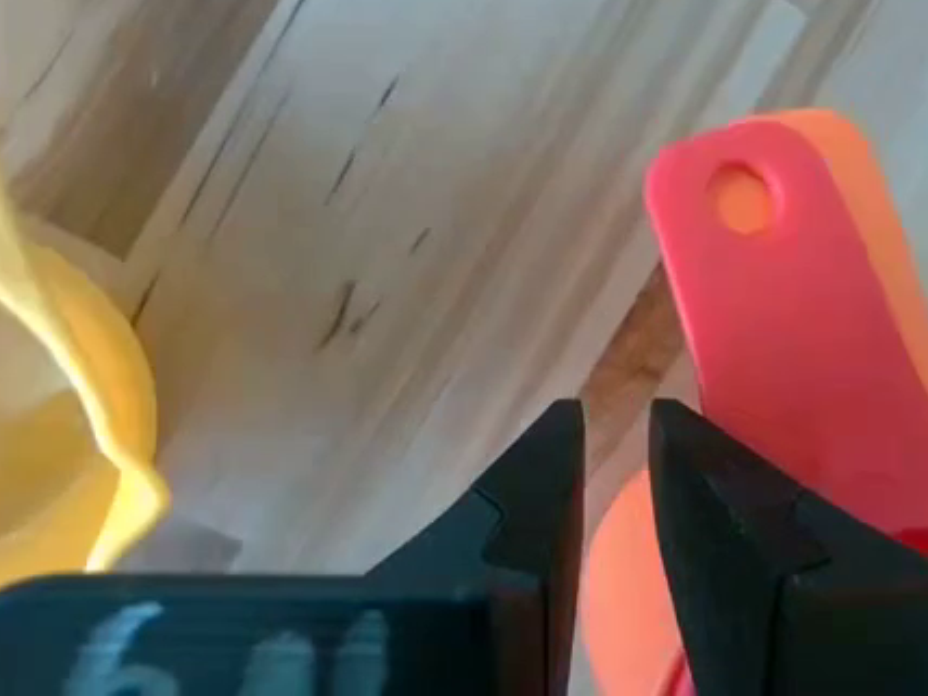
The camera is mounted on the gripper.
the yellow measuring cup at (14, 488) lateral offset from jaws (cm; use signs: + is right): -10.8
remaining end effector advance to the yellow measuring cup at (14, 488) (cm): 0.9
